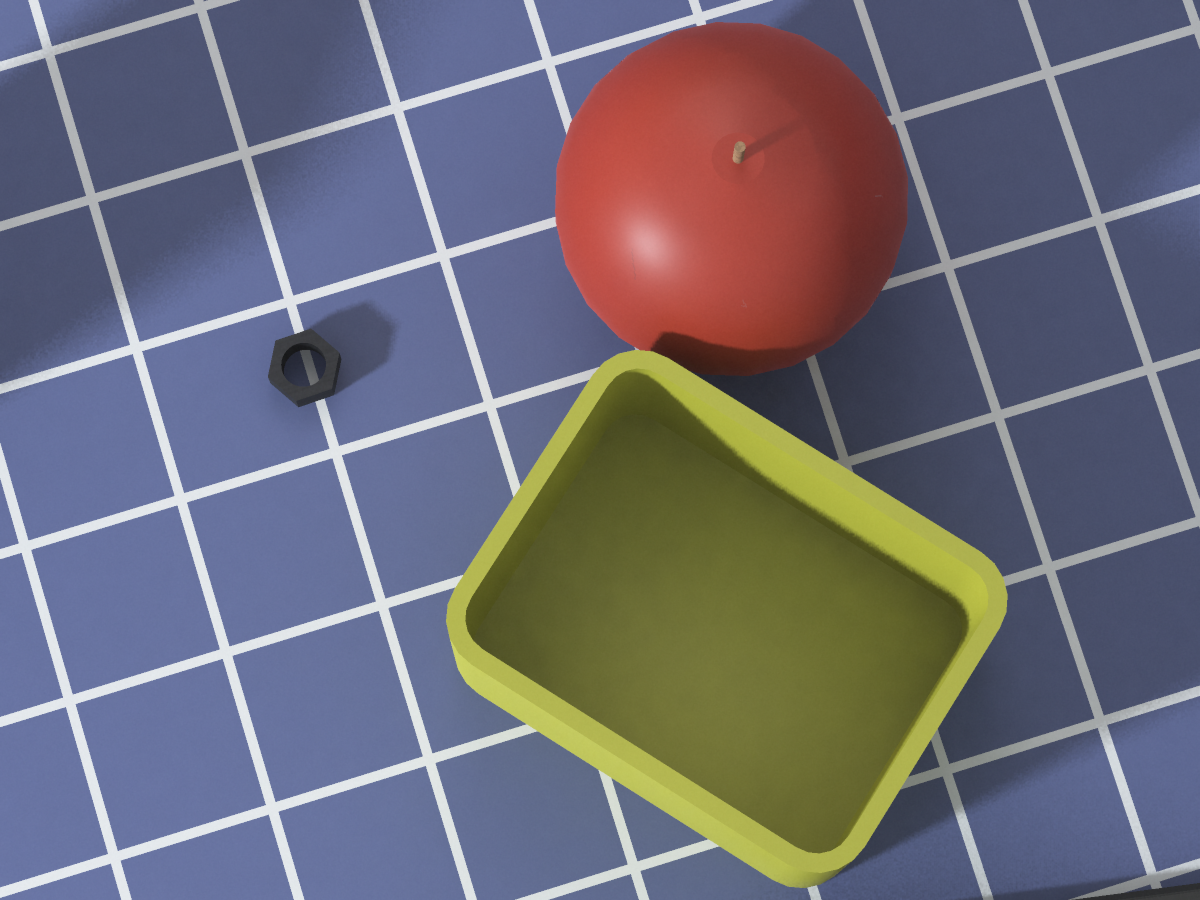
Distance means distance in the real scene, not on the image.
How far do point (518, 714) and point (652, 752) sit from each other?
0.113 feet

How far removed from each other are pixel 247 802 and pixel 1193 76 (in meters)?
0.297

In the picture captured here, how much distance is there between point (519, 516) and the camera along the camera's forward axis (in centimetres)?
83.5

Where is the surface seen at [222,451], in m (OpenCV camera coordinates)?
(-0.093, 0.000, 0.899)

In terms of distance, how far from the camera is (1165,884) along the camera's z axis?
88.2 cm

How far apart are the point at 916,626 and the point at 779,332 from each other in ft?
0.294

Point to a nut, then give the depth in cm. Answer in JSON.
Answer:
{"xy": [297, 345], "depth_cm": 89.7}

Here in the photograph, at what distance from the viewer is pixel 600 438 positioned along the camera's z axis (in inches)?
35.30

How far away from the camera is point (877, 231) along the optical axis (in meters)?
0.847

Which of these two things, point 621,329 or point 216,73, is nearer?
point 621,329

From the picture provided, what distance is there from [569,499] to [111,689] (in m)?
0.121

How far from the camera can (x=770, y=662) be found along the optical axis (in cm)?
88.7

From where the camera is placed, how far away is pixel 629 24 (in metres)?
0.918

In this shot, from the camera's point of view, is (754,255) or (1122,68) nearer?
(754,255)

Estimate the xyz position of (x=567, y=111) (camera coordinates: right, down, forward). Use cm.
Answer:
(-0.8, -8.5, 91.4)

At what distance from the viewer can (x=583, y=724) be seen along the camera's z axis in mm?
827

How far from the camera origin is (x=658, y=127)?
0.837 meters
